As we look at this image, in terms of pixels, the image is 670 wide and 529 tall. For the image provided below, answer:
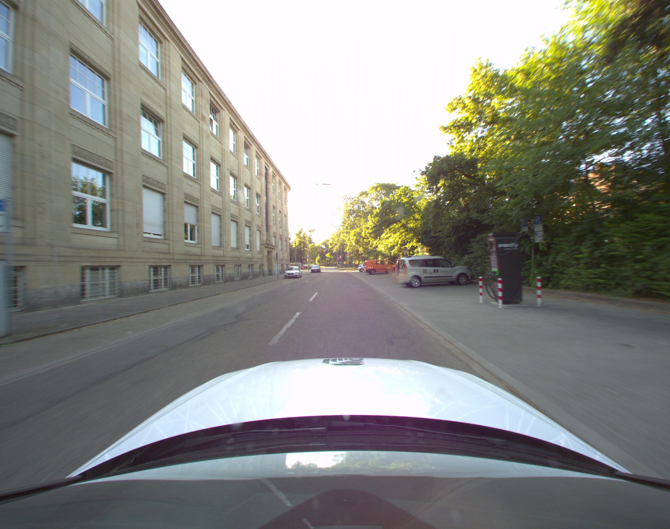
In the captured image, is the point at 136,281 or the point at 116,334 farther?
the point at 136,281

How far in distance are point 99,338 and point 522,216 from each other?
14.8 meters

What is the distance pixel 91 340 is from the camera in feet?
18.2

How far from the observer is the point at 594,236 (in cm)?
865

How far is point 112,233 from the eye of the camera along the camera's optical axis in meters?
11.2

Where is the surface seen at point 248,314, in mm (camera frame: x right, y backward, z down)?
(-2928, -8034, 1640)

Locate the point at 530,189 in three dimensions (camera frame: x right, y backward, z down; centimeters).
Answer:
(714, -936, -273)

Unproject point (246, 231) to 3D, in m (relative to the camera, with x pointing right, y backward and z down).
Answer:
(-10.06, -27.08, -3.38)

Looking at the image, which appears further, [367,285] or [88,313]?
[367,285]

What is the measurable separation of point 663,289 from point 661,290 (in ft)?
1.08

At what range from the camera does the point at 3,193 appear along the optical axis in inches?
311

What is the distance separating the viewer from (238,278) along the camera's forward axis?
24.2 meters

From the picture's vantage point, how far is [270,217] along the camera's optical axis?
34.7m

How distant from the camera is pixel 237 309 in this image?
354 inches

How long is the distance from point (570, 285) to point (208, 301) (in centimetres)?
1507

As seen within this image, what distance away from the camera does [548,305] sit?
768 cm

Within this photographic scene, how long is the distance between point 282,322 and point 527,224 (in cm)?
1208

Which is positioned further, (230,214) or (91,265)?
(230,214)

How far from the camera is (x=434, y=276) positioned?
580 inches

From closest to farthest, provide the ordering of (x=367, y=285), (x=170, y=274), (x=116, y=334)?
(x=116, y=334)
(x=170, y=274)
(x=367, y=285)

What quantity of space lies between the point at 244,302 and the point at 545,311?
1057 centimetres

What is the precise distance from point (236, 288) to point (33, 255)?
9.38m

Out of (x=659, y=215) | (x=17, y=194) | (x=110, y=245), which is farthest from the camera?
(x=110, y=245)
